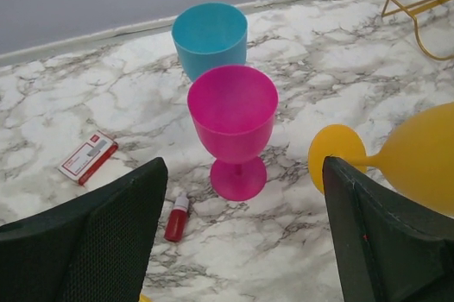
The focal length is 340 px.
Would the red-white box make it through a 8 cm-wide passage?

Yes.

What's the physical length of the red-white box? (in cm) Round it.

It's 7 cm long.

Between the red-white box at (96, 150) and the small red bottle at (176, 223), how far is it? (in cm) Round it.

About 15 cm apart.

